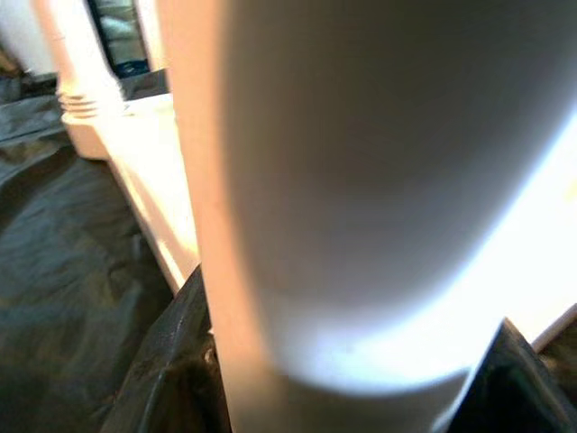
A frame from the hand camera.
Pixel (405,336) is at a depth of 5.9 centimetres.
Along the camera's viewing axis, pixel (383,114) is 4.5 centimetres out.
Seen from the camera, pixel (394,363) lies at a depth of 6.1 centimetres.
